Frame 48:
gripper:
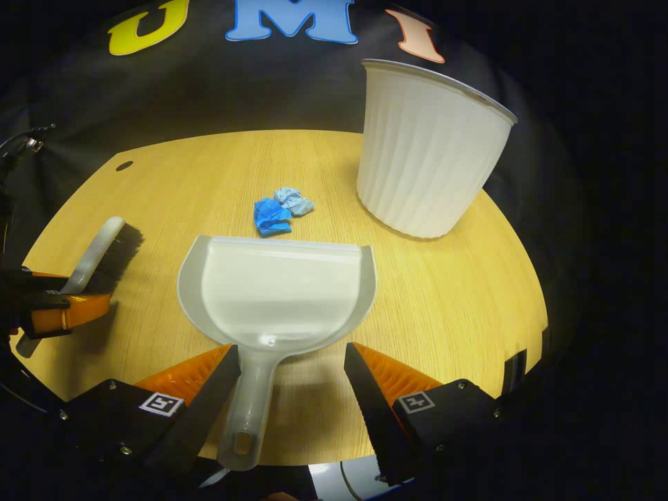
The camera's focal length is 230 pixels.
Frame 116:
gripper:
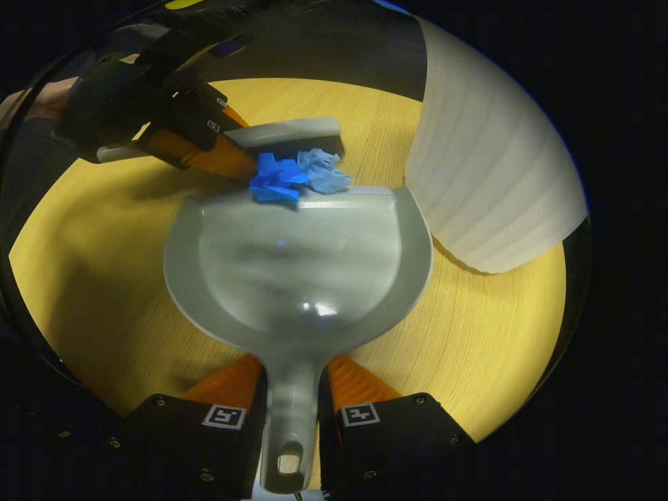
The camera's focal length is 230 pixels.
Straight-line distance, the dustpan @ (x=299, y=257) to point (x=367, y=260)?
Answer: 54 millimeters
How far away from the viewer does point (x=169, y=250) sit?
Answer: 134 millimeters
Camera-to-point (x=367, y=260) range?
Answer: 176 millimeters
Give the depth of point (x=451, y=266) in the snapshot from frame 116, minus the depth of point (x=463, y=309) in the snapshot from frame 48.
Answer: -58 millimeters
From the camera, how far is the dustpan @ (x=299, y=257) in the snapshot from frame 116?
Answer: 173 millimeters
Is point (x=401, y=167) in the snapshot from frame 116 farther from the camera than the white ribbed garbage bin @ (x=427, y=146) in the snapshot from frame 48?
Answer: yes
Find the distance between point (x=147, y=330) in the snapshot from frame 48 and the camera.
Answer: 156 millimeters
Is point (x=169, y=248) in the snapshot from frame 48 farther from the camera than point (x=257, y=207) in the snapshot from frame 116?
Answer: yes
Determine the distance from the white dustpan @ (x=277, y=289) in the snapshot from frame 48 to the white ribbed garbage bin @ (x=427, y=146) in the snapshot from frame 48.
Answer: 228 millimeters
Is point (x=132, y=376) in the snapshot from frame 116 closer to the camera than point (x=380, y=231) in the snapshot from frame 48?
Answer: yes
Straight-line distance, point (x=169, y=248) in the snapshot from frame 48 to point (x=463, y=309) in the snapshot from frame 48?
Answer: 385 millimeters
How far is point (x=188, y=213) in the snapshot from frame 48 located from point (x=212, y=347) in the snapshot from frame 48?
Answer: 213 millimeters
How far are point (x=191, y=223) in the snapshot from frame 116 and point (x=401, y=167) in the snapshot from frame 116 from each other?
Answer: 232 millimeters
